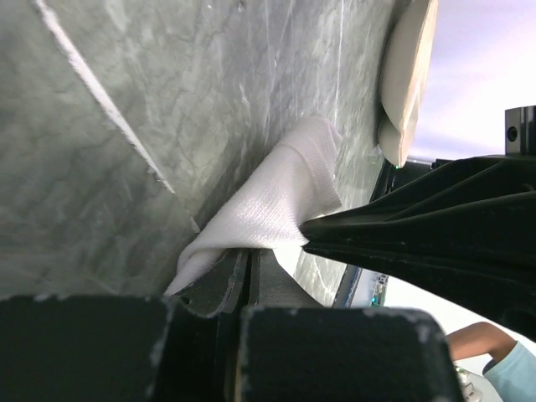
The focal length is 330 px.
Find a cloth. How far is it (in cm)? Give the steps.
Location: (289, 190)
Opposite edges: (233, 195), (291, 246)
Size in pixels = √((291 − 233)² + (246 − 195)²) = 77 px
Actual size ≈ 3.0 cm
Depth = focal length × actual size / size in pixels = 330 × 3.0 / 77 = 12.9 cm
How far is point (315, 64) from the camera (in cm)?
19.7
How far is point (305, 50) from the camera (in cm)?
18.0
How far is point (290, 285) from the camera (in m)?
0.088
